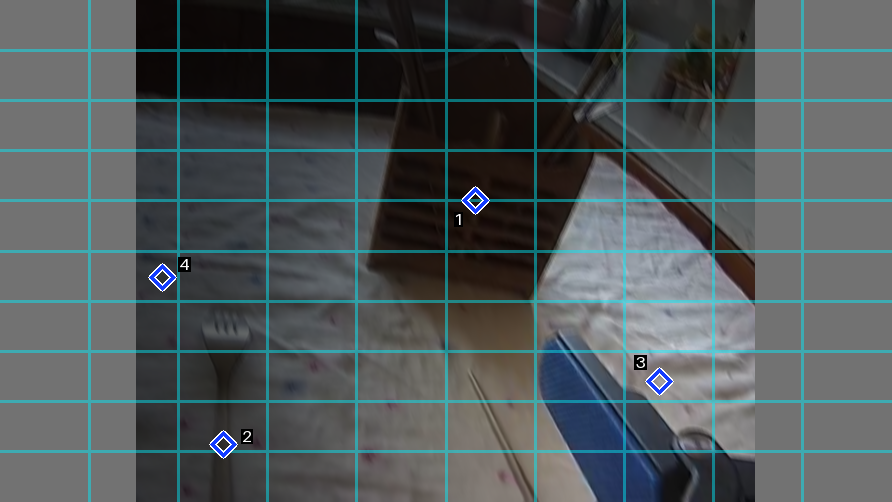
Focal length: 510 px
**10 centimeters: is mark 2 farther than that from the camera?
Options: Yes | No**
Yes

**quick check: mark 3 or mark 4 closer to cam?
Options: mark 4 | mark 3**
mark 4

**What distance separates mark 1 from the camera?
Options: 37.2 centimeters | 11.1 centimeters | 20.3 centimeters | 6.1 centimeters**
37.2 centimeters

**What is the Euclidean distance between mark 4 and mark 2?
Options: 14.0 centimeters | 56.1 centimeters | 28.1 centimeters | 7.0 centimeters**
14.0 centimeters

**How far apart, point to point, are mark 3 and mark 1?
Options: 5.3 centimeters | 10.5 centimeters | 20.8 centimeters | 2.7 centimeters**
20.8 centimeters

